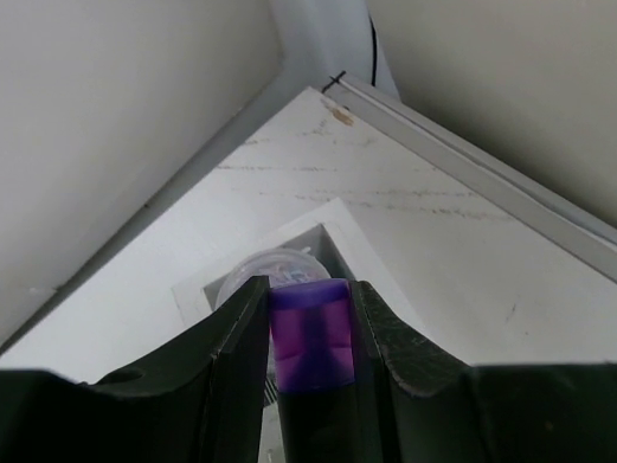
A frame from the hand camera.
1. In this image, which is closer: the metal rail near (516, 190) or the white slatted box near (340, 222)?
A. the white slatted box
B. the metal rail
A.
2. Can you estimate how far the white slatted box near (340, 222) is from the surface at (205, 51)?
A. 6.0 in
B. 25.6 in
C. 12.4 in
C.
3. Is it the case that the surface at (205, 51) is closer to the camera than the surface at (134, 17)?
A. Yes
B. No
B.
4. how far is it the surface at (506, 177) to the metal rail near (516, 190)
0.7 in
